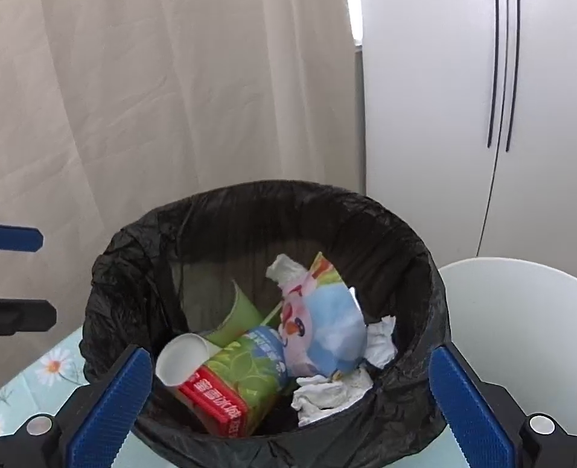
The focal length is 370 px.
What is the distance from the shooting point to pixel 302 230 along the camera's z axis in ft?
1.165

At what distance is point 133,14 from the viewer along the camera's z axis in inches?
22.03

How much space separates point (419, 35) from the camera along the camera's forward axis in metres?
1.000

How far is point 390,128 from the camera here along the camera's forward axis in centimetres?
125.9

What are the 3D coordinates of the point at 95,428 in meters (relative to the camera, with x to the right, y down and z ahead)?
(-0.046, 0.046, 0.070)

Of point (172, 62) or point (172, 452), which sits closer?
point (172, 452)

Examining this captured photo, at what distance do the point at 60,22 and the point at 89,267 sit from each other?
46.8 centimetres

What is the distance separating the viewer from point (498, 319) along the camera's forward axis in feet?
1.269

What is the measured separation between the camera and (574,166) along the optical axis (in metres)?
0.866

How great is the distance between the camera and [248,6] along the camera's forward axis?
2.458 feet

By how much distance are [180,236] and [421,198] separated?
3.851 ft

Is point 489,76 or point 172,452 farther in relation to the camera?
point 489,76

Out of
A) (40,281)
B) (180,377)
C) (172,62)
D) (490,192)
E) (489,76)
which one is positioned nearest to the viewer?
(180,377)

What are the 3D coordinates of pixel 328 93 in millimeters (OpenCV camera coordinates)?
(126, -440, 1104)

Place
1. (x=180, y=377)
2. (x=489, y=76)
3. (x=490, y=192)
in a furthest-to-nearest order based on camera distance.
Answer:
(x=490, y=192) → (x=489, y=76) → (x=180, y=377)

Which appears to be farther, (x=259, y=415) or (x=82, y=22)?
(x=82, y=22)

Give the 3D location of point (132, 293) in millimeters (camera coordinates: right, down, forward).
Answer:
(-121, 45, 268)

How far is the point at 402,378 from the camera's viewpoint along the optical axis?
16.3 centimetres

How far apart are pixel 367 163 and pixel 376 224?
116.2cm

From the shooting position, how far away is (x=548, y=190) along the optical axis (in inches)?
37.95

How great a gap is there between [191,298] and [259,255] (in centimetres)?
8.2

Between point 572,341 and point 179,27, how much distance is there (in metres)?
0.832

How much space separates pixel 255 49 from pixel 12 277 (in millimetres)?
725
